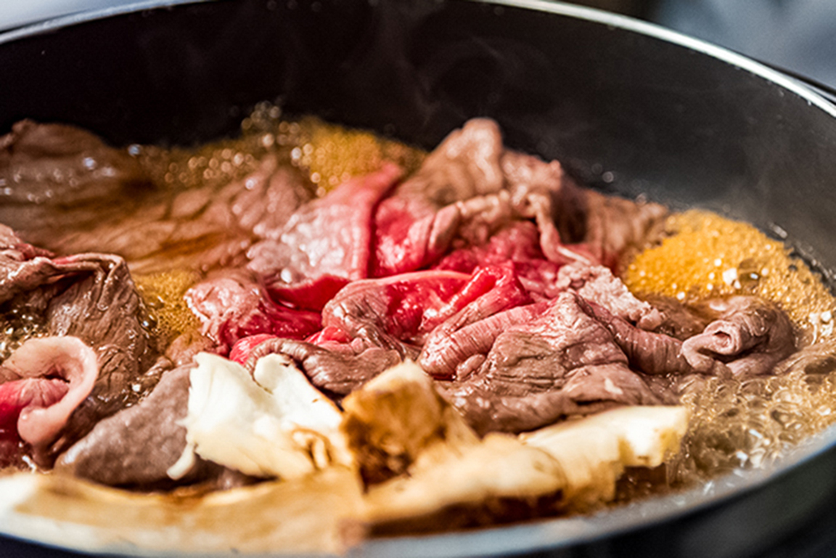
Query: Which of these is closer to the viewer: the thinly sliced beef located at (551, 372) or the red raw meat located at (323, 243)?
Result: the thinly sliced beef
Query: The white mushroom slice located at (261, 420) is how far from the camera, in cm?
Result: about 23.8 cm
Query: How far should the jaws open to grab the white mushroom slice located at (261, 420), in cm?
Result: about 4.2 cm
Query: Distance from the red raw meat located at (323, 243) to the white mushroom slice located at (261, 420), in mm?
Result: about 120 mm
